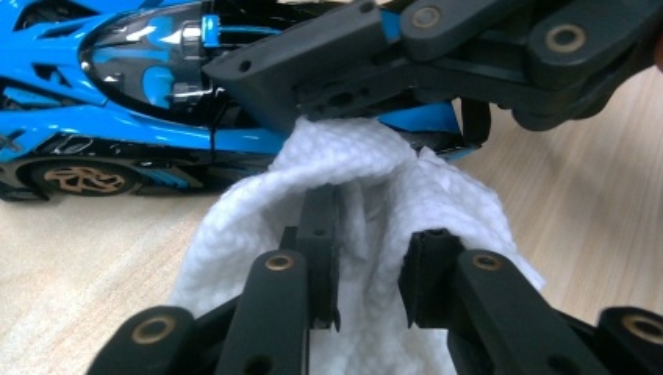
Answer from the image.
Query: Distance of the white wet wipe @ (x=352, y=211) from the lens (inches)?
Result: 3.2
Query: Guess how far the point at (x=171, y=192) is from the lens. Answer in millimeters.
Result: 99
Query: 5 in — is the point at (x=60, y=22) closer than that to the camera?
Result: yes
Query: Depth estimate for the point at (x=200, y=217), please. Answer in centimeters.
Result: 10.1
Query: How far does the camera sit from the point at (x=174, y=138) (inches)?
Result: 3.3
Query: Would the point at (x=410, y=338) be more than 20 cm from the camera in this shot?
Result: no
